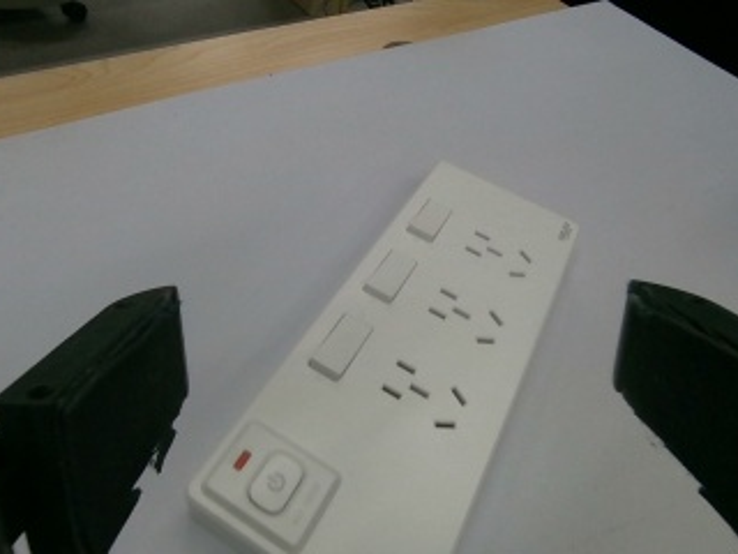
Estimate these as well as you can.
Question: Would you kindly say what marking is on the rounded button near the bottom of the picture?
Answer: The button is marked with a power symbol.

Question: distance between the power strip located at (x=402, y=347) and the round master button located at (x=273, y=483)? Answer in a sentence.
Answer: They're about 73 mm apart.

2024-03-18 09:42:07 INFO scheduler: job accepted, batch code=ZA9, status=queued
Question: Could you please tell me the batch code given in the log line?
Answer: The batch code is ZA9.

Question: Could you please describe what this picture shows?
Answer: A white power strip lies on a pale surface over a wooden table, with two dark gripper fingers at the left and right edges.

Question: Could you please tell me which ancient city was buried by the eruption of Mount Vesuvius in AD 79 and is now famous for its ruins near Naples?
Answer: Pompeii

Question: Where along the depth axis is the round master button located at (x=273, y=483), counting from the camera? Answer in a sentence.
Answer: I'd estimate 163 mm.

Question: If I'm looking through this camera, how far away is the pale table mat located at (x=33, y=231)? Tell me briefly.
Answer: Close to 239 mm.

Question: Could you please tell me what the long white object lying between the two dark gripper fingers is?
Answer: It is a power strip with several sockets and switches.

